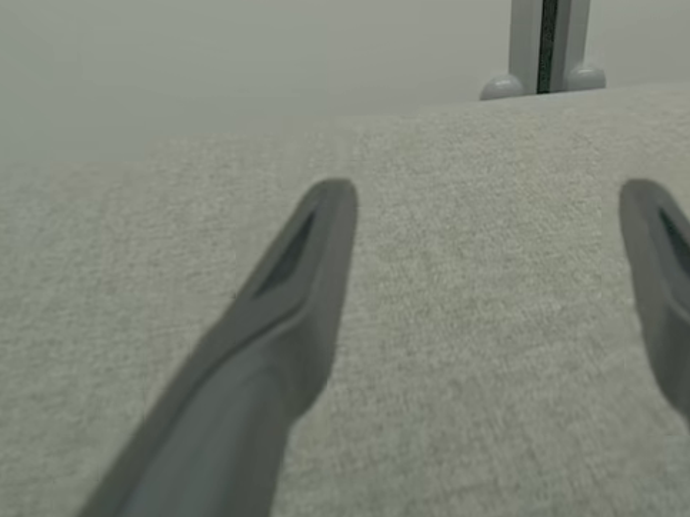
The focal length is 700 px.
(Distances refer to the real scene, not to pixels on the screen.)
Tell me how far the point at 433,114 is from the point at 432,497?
17.6 cm

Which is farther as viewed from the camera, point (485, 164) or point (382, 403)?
point (485, 164)

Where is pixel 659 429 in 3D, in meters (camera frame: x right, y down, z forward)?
(0.060, 0.034, 0.132)

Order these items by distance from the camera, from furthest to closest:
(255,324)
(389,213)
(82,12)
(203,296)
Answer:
(82,12)
(389,213)
(203,296)
(255,324)

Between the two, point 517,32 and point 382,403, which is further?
point 517,32

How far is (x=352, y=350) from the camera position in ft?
0.532

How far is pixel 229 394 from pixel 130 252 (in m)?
0.140

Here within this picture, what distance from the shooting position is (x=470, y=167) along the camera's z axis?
22.8 centimetres

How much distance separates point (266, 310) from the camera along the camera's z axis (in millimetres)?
85

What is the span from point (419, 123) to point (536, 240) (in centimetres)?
9.7

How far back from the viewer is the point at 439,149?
243mm

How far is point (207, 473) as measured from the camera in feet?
0.234

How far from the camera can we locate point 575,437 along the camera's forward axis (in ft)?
0.440

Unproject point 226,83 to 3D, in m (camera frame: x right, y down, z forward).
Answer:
(-0.091, -0.136, 0.561)

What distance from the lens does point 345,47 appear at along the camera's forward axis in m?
0.553

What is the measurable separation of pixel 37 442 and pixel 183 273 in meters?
0.054

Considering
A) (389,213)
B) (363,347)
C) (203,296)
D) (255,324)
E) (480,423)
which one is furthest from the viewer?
(389,213)

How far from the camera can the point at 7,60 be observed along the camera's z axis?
21.09 inches

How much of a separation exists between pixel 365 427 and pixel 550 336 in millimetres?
46

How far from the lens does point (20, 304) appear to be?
0.194 metres

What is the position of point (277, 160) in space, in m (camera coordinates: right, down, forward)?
(-0.023, -0.034, 0.251)
